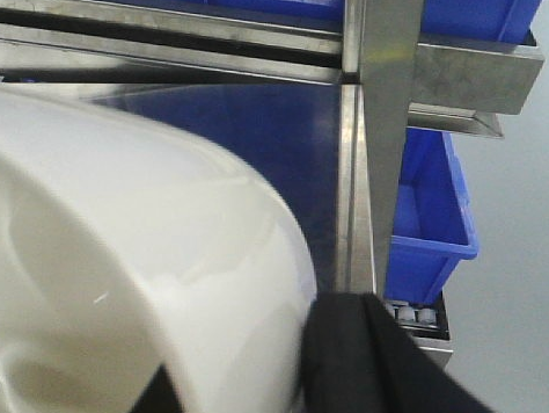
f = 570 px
Prompt: what's the gap in depth from the point at (416,350) to the point at (471,267)
A rough figure will do.
Response: 1.32 m

Prompt: Tell me whether the point at (210,312) is closer to the camera than the point at (427,253).
Response: yes

Prompt: Is it the point at (161,411) or the point at (126,95) that's farther from the camera?
Response: the point at (126,95)

